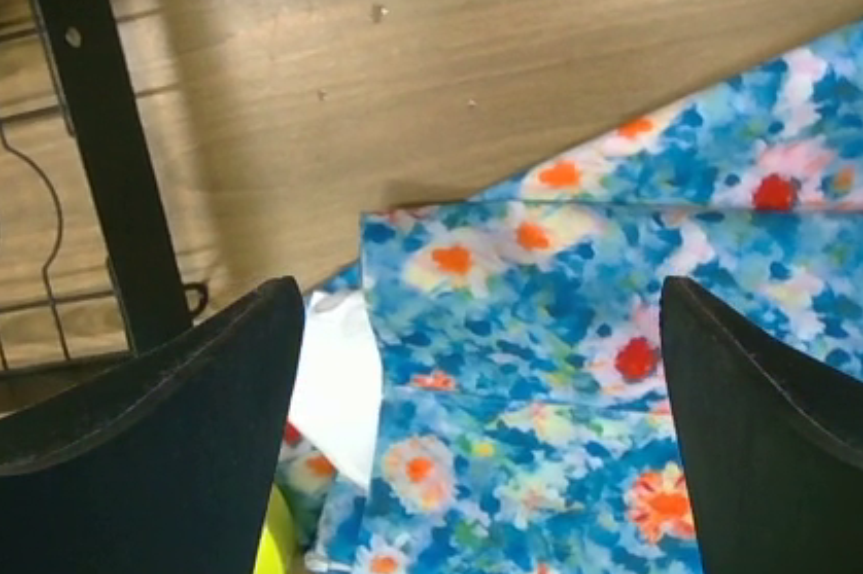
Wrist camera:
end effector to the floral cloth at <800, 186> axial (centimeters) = 14.7
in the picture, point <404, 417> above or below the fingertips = below
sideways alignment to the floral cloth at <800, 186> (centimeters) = right: 13.4
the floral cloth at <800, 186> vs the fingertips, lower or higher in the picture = higher
